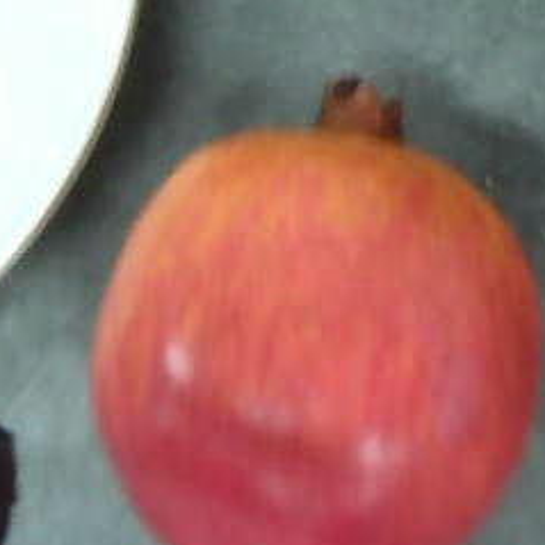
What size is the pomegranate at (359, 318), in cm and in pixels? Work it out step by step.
Real span ≈ 7.3 cm
Opposite edges: (144, 519), (486, 201)
Span in the image = √((486 − 144)² + (519 − 201)²) = 467 px
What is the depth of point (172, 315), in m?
0.15
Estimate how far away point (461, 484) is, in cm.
15.2
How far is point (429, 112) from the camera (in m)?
0.22
